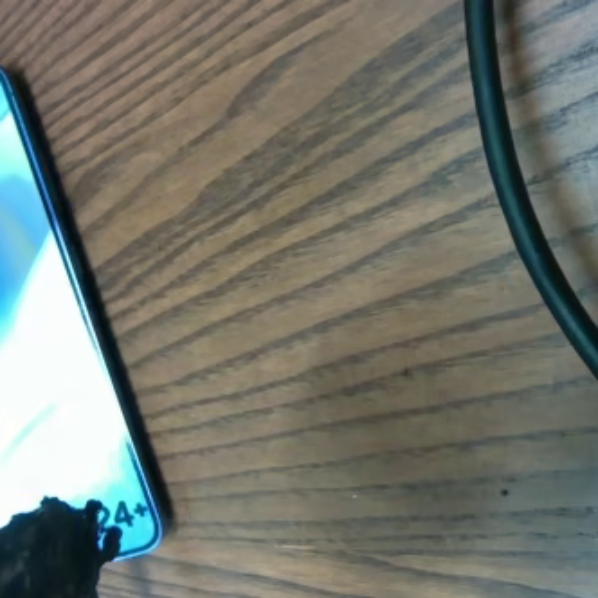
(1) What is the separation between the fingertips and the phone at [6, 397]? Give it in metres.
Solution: Something like 0.145 m.
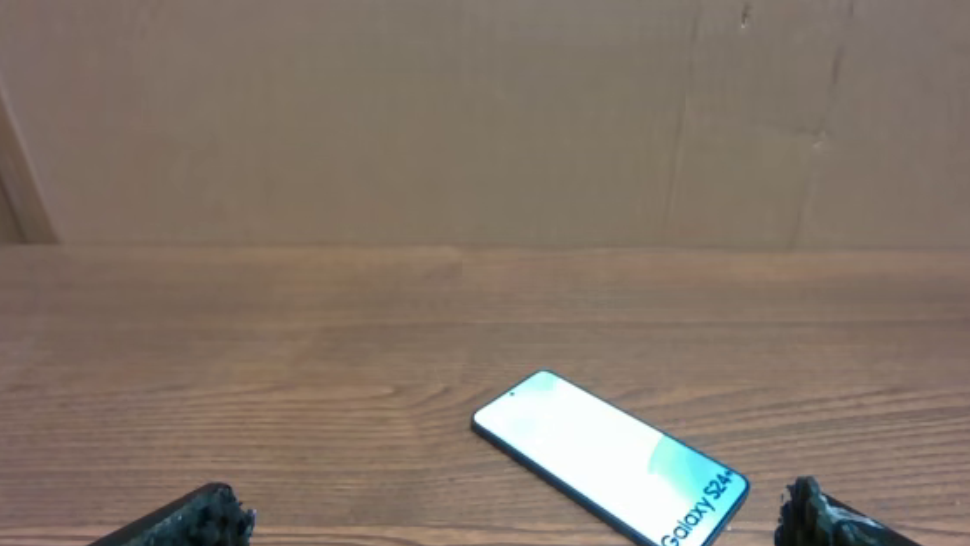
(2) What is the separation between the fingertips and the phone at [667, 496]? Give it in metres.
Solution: Something like 0.240 m.
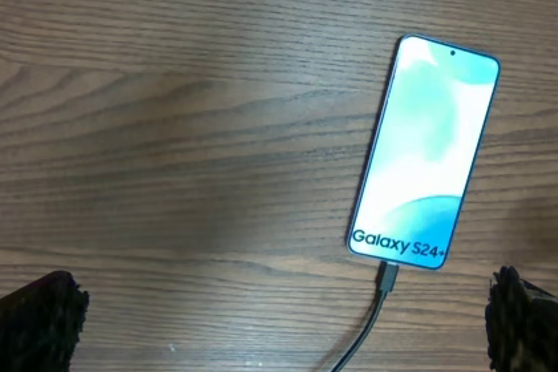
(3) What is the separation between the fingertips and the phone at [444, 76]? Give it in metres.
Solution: Something like 0.244 m.
